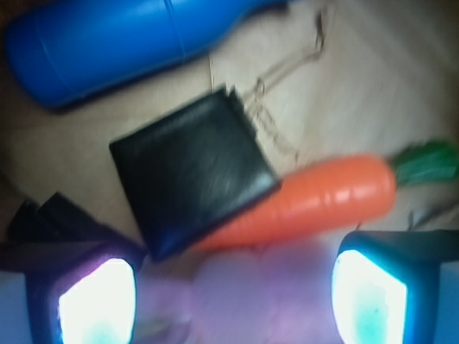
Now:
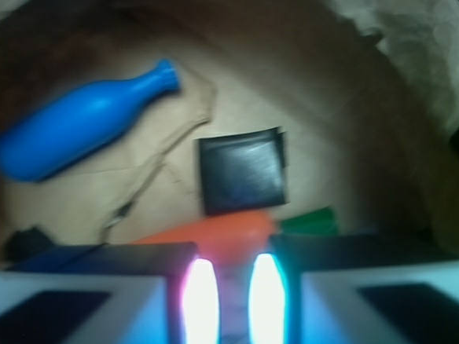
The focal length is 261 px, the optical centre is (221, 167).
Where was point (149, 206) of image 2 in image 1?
hidden
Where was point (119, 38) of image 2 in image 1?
out of view
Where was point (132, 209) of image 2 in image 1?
hidden
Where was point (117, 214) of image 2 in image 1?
hidden
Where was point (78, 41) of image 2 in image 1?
out of view
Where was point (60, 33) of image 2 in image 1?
out of view
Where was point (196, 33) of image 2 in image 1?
out of view
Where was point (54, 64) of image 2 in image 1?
out of view
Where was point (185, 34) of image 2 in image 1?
out of view
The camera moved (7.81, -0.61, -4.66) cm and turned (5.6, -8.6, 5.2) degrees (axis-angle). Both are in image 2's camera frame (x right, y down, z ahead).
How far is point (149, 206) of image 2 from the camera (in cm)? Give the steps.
Same point in image 1: hidden, so can't triangulate
Estimated depth ≈ 15.5 cm
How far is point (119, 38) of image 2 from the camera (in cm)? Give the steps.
Same point in image 1: out of view, so can't triangulate
Estimated depth ≈ 16.1 cm
